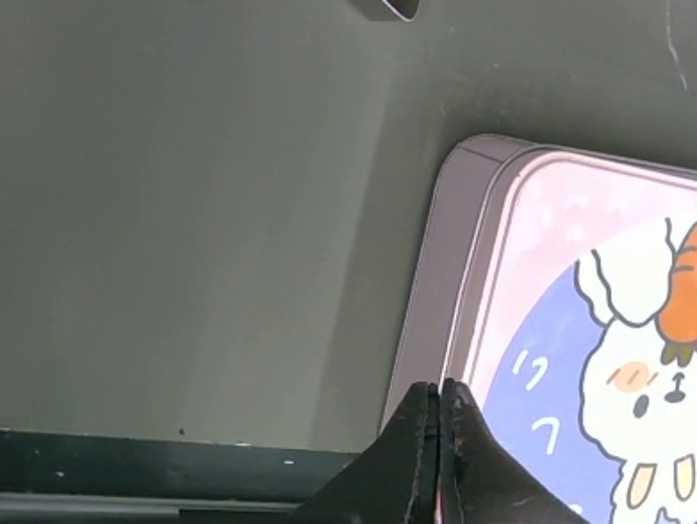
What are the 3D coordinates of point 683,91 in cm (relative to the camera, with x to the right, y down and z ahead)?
(14.3, -7.3, 28.7)

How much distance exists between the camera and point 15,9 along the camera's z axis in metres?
0.229

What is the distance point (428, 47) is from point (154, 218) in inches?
4.57

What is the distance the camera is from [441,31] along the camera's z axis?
25.8 centimetres

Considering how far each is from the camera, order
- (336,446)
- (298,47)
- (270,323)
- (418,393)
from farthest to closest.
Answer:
(336,446) > (270,323) > (298,47) > (418,393)

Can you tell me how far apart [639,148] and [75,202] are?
221 millimetres

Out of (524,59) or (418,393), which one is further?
(524,59)

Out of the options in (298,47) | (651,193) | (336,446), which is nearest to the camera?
(651,193)

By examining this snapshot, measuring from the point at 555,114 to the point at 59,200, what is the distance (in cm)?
18.5

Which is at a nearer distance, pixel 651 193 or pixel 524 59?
pixel 651 193

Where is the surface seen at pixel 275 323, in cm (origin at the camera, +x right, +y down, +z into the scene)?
(-2.8, 2.4, 27.4)

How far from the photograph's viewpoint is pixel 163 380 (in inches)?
10.64

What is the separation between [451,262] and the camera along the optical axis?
24.5 centimetres

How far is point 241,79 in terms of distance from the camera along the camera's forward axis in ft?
0.815

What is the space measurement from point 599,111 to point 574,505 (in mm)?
158

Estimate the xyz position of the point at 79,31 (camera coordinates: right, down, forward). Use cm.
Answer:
(-8.4, -7.2, 23.5)

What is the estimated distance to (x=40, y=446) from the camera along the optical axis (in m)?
0.272

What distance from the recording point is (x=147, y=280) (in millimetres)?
260

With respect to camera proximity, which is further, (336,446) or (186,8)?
(336,446)

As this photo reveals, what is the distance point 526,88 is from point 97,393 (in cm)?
20.0

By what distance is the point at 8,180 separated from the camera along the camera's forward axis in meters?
0.241

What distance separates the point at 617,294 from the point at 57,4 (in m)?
0.204

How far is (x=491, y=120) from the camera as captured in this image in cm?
27.2
